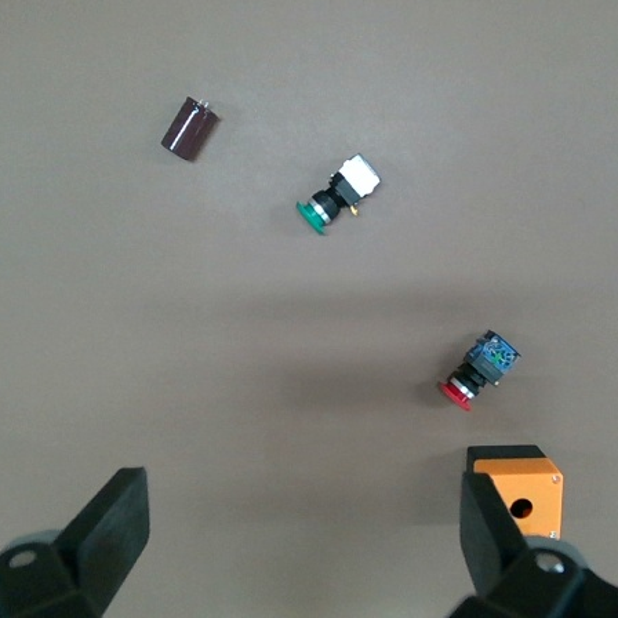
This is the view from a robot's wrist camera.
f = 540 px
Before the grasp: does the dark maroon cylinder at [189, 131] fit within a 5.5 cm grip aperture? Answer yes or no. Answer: Yes
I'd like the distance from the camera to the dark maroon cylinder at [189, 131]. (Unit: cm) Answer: Approx. 48.8 cm
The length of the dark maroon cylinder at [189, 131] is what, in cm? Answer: Approx. 5.3 cm
